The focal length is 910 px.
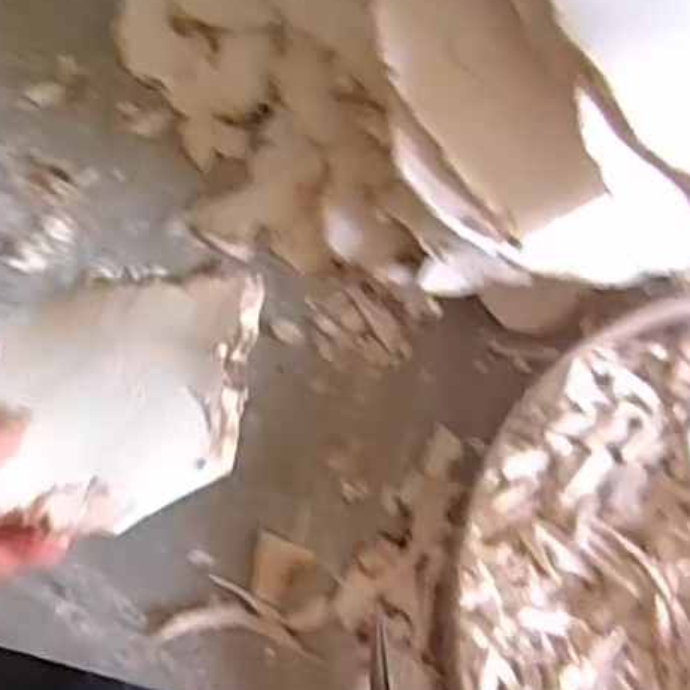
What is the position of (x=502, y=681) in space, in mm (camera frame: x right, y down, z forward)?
(63, 135, 358)

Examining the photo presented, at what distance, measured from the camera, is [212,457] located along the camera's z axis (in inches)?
13.43

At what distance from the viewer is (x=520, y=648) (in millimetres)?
363

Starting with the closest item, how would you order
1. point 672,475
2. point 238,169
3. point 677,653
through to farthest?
point 677,653, point 672,475, point 238,169

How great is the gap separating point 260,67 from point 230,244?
99 millimetres

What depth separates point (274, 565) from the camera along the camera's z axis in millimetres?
401

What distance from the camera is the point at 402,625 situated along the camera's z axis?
1.284 ft

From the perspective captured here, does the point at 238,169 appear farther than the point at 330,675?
Yes

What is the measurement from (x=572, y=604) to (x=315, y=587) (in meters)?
0.111

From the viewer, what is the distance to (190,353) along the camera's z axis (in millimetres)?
355

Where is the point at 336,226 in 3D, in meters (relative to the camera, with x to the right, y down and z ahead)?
(-0.004, -0.058, 0.449)

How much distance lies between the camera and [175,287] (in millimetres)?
365

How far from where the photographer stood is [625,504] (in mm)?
396

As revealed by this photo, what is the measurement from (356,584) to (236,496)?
68 millimetres

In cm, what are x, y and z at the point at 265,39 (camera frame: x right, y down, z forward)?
(-4.2, -16.0, 48.5)

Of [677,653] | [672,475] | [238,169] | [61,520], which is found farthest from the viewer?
[238,169]

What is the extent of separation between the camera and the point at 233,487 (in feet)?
1.375

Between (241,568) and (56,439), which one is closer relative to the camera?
(56,439)

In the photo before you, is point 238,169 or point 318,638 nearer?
point 318,638

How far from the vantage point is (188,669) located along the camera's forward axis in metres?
0.389

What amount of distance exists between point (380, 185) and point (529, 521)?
0.174 metres

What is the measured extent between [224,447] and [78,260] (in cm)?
17.1

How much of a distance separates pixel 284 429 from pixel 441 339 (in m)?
0.091
